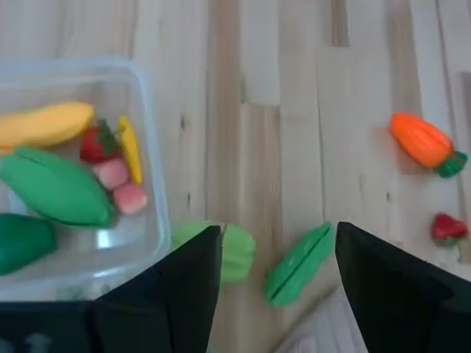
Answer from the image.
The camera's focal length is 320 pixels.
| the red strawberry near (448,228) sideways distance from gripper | right 20 centimeters |
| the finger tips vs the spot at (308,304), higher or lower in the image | higher |
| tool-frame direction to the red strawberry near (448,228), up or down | down |
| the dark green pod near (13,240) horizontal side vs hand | left |
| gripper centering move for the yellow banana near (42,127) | left 18 centimeters, then up 1 centimeter |
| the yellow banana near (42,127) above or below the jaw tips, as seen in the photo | above |
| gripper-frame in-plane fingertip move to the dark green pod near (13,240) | left 19 centimeters, then down 7 centimeters |
